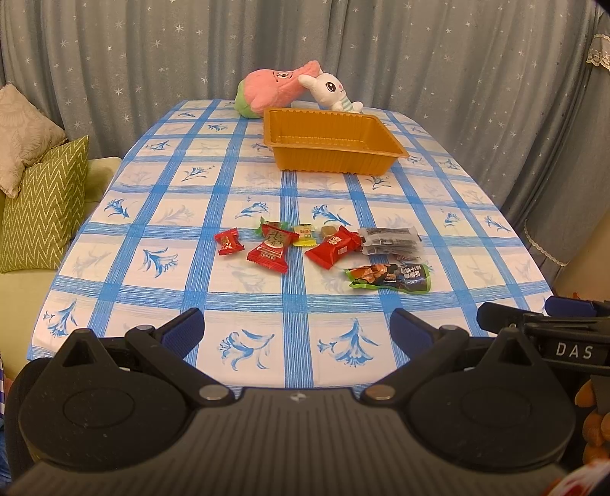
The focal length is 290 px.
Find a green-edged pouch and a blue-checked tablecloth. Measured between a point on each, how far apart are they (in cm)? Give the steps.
Green-edged pouch: at (389, 277), depth: about 33.1 cm
Blue-checked tablecloth: at (290, 305), depth: about 31.4 cm
Difference in the image plane: about 12.3 cm
Depth difference = 33.1 - 31.4 = 1.7 cm
Straight-line distance = sqrt(difference in the image plane^2 + depth difference^2) = sqrt(12.3^2 + 1.7^2) = 12.4 cm
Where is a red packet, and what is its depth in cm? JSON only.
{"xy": [272, 248], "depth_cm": 33.9}
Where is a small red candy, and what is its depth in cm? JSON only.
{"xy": [229, 241], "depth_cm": 35.3}
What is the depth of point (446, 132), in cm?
97.6
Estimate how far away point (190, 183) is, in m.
0.469
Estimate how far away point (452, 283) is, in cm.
35.4
